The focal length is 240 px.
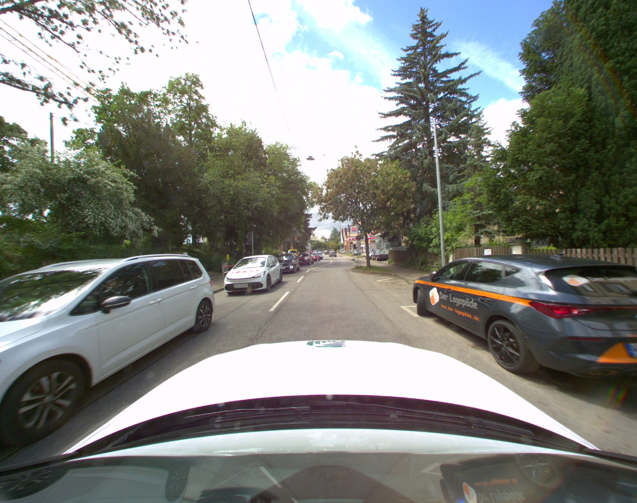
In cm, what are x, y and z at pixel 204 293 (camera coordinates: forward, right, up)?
(502, -251, -91)

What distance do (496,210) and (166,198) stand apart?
18.9 m

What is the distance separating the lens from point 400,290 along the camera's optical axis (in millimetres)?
8883

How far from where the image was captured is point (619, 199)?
5.43 metres

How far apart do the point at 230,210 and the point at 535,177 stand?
2093cm

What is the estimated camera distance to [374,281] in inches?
449

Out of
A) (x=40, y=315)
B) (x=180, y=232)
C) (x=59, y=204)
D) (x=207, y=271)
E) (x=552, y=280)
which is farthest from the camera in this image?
(x=180, y=232)

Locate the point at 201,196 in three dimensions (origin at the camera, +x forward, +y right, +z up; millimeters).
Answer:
(18864, -9620, 4226)

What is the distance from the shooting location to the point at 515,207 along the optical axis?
6.69 metres

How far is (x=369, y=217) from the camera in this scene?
16620 mm

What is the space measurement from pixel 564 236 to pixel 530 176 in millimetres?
1785

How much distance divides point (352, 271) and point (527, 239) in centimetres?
1113

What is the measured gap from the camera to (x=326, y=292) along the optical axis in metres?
8.62

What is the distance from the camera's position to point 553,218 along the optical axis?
625 centimetres

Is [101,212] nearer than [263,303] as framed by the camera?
No

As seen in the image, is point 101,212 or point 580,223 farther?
point 101,212

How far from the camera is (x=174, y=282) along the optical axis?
13.6 ft

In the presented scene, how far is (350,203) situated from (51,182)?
15587 millimetres

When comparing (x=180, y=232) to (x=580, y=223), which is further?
(x=180, y=232)

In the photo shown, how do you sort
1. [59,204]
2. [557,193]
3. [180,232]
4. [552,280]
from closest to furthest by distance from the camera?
[552,280] → [557,193] → [59,204] → [180,232]

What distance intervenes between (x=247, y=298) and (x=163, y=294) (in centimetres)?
466

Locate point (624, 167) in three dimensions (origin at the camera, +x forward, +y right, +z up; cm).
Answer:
(551, 697, 189)

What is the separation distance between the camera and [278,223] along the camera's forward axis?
31603 mm
